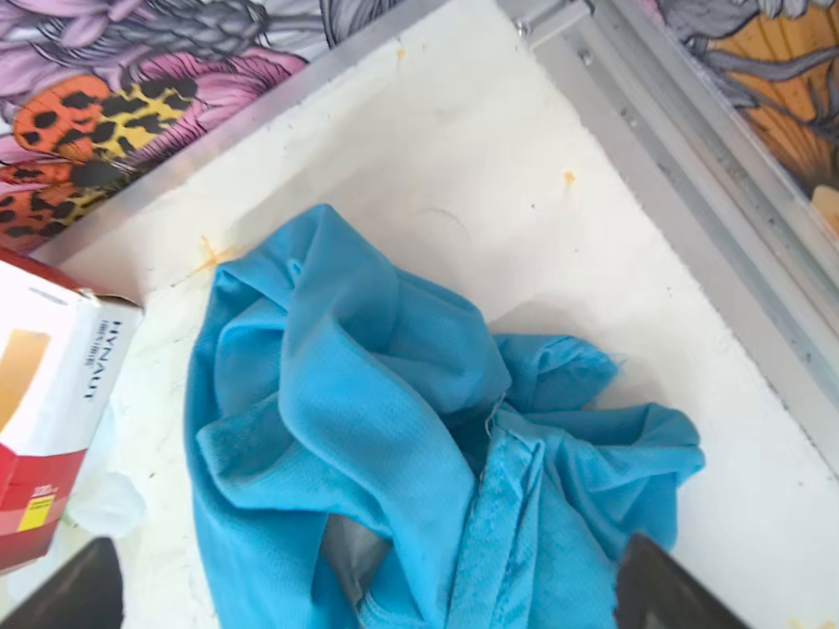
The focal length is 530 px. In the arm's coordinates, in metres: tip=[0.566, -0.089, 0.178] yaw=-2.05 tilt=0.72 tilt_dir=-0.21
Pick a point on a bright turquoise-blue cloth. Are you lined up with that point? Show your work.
Bright turquoise-blue cloth: at (364, 407)
Where the gripper would land if it went straight down: (412, 493)
Gap right in the picture ≈ -0.013 m
Gap up in the picture ≈ 0.023 m
Picture right, in the arm's axes = (cos(yaw), sin(yaw)) = (cos(-2.05), sin(-2.05)) = (-0.461, -0.887)
Picture up, in the arm's axes = (-sin(yaw), cos(yaw)) = (0.887, -0.461)
Move = gap right * picture right + gap up * picture up = -0.013 * (-0.461, -0.887) + 0.023 * (0.887, -0.461) = (0.026, 0.001) m
Target = tip + move = (0.566, -0.089) + (0.026, 0.001) = (0.592, -0.088) m
Length of the move = sqrt(0.026^2 + 0.001^2) = 0.026 m
Lined up (within 0.02 m)? 0.026 >= 0.02, so no
